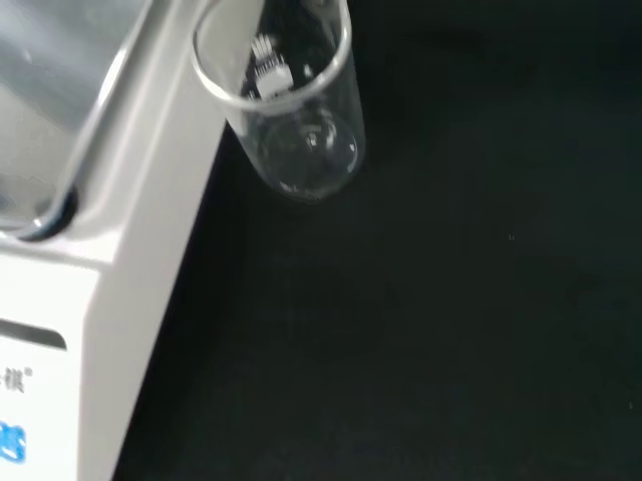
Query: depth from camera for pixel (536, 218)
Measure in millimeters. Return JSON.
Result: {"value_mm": 247}
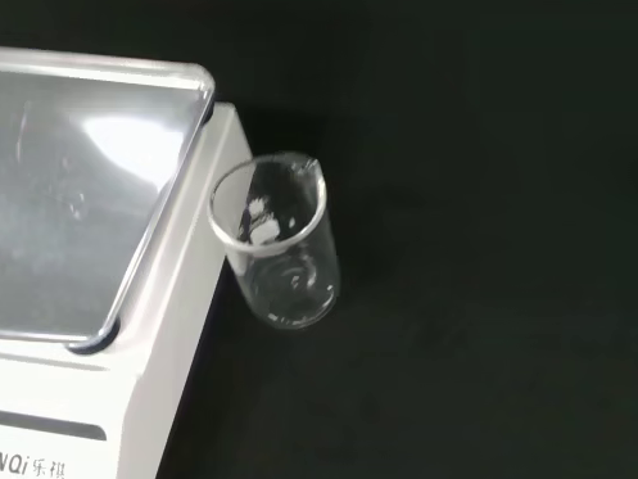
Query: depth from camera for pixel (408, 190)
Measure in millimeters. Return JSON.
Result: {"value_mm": 435}
